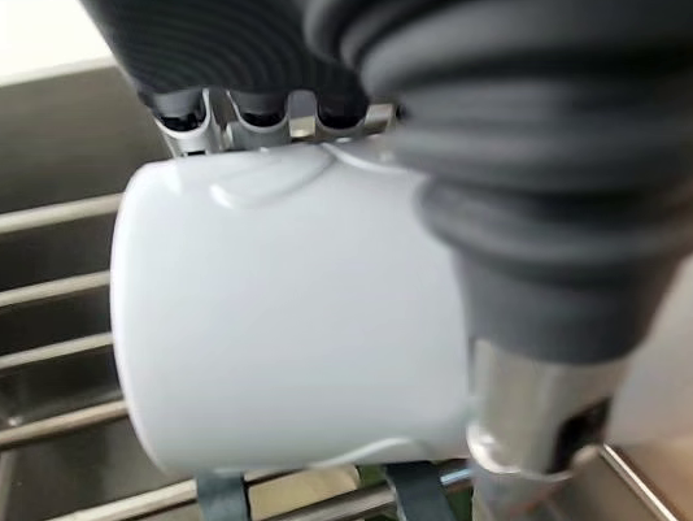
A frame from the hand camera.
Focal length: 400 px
1. For pixel (x=325, y=186) and pixel (x=689, y=231), how much farther from the camera is the first (millimetres)?
About 31 millimeters.
2. How much distance separates the camera from pixel (x=240, y=203) (millimetres)?
About 78 millimeters.
3. Tell me how far it is between pixel (x=204, y=372) and pixel (x=306, y=459). I need it in millimetres.
About 30 millimeters.
4. Based on this photo, what's the distance between pixel (x=585, y=451) and pixel (x=325, y=186) (millimetres)?
About 66 millimeters.
5. Depth ordering question: pixel (x=383, y=81) in front of pixel (x=306, y=459) relative to the camera? Reply YES or NO.
YES.
6. How far back from the lens is pixel (x=204, y=372) (millimetres)?
About 74 millimeters.
